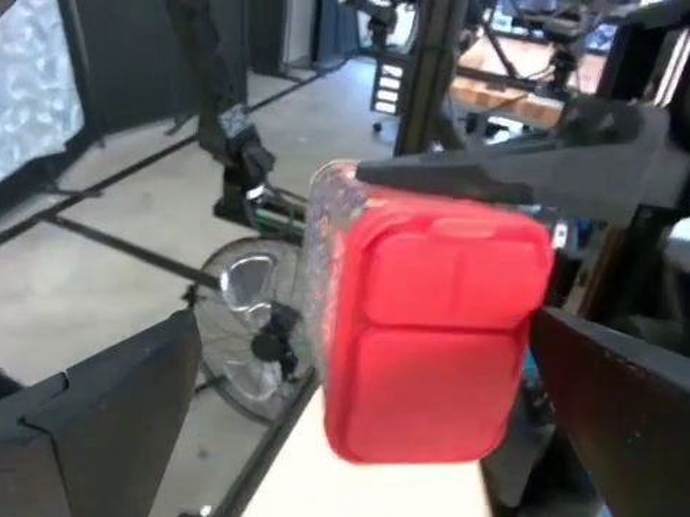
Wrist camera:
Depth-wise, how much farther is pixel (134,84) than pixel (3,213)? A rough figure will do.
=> 0.7 m
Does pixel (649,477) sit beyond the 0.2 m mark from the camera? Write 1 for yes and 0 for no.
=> 0
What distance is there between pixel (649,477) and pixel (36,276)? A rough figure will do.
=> 2.1 m
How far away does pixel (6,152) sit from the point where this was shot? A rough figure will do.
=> 1.9 m
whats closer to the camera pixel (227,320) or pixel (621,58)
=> pixel (621,58)
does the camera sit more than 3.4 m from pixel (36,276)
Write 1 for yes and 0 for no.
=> 0
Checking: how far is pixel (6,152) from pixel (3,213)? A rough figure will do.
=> 0.3 m
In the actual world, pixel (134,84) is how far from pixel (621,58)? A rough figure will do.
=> 3.0 m
